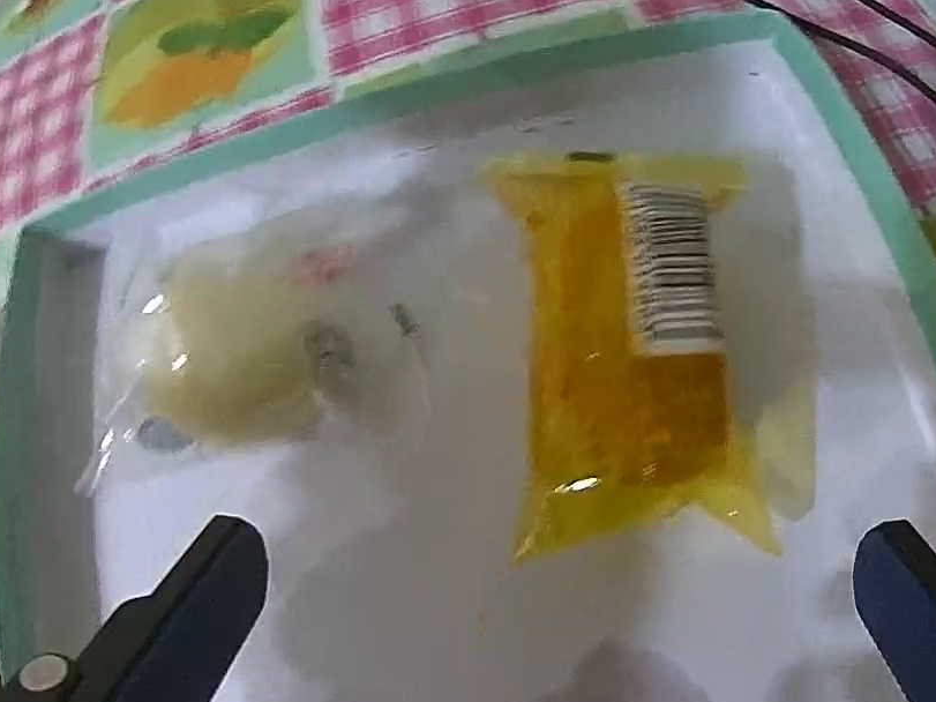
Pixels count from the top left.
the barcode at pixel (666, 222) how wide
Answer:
The barcode at pixel (666, 222): about 0.8 in.
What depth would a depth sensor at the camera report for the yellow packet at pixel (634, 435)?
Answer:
It's 6.1 in away.
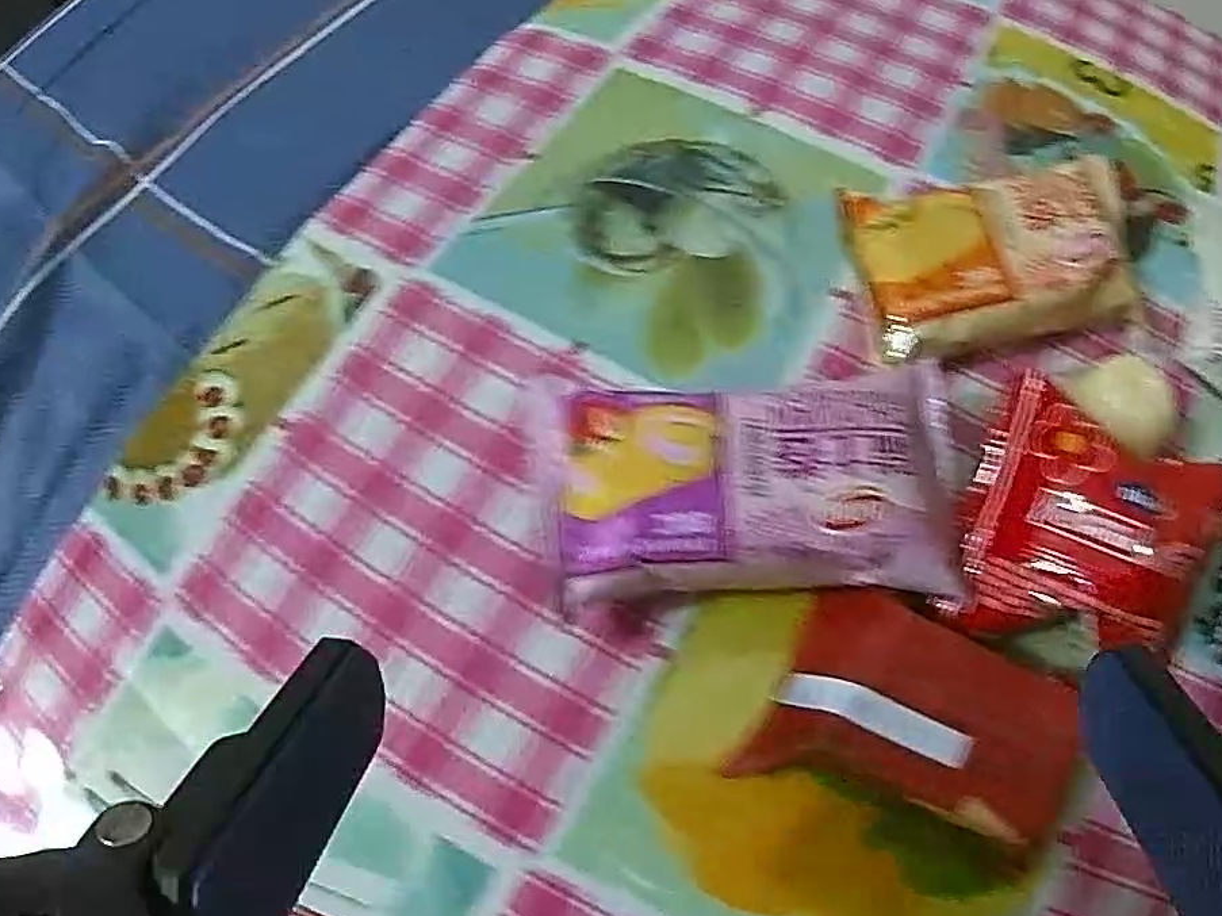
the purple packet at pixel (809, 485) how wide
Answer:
The purple packet at pixel (809, 485): about 1.8 in.
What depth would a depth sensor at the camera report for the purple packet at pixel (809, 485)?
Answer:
It's 7.5 in away.
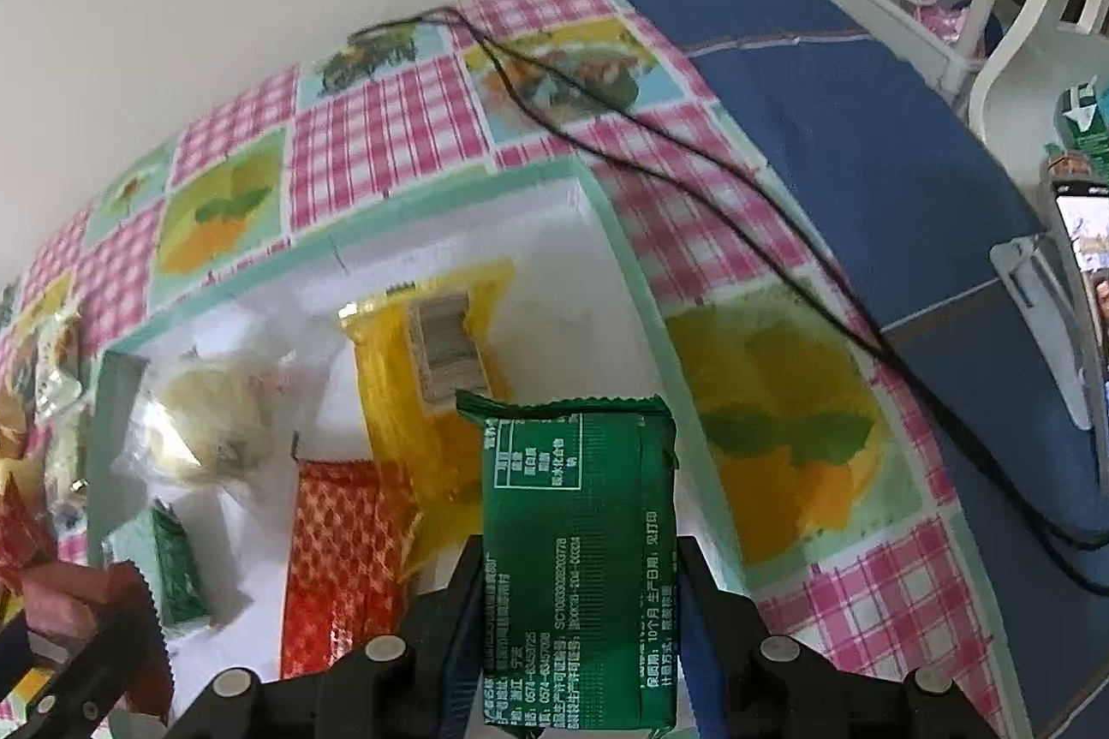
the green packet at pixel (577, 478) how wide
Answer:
The green packet at pixel (577, 478): about 1.5 in.
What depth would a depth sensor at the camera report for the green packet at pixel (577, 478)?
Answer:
It's 4.3 in away.
